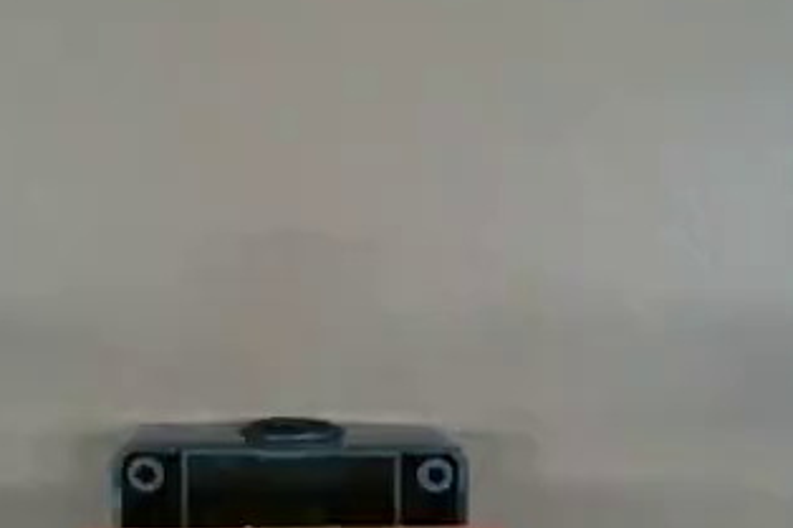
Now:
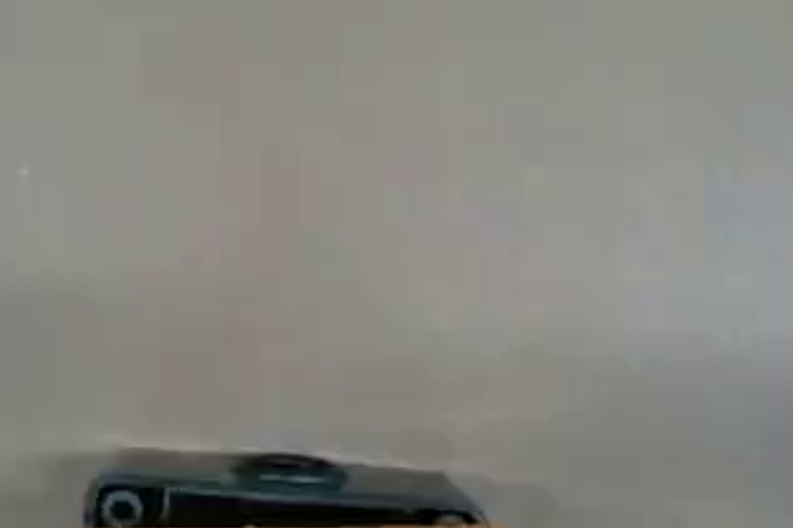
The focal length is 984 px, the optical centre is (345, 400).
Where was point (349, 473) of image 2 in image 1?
[348, 430]
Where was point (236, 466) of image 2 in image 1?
[242, 429]
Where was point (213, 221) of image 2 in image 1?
[209, 208]
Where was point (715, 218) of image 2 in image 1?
[675, 173]
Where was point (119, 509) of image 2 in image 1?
[143, 473]
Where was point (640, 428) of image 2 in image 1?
[617, 373]
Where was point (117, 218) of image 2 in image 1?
[121, 211]
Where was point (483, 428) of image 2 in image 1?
[471, 382]
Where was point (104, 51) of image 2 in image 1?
[99, 58]
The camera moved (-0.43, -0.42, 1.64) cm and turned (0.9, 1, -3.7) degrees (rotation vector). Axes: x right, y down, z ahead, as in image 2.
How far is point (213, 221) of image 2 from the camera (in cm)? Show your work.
In image 1: (209, 208)
Lens distortion: small
Without the rotation = (209, 208) rotated by (-0.9, -1, 3.7) degrees = (204, 215)
Disparity in x = 204 − 213 = -9 px, too small to triangulate
Depth by eye ≈ 19.1 cm
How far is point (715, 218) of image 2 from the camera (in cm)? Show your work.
In image 1: (675, 173)
Lens distortion: small
Without the rotation = (675, 173) rotated by (-0.9, -1, 3.7) degrees = (668, 211)
Disparity in x = 668 − 715 = -47 px
Pixels from centre = 668 − 345 = 323 px
Depth = (focal length × move right − pixels from centre × move ahead) / disparity = (984 × (-0.43) − 323 × 1.64) / (-47) = (-423.12 − 529.72) / (-47) = -952.84 / (-47) = 20.3 cm
